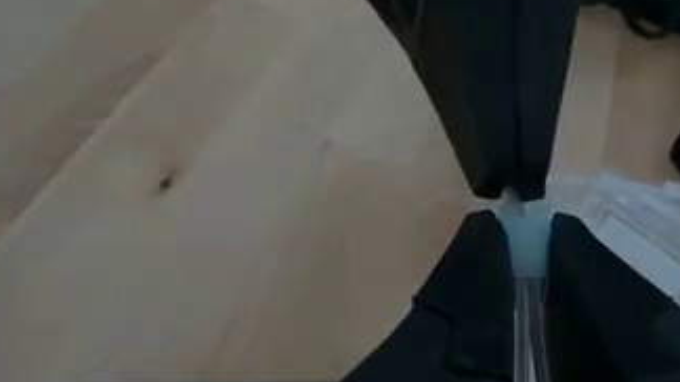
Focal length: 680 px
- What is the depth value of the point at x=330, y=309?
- 26.8 centimeters.
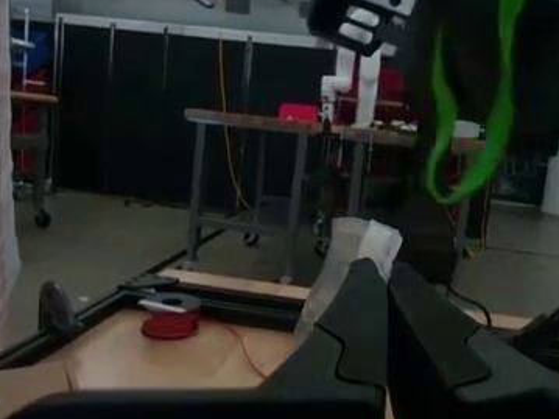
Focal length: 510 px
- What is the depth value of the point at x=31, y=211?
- 437.1 centimeters.
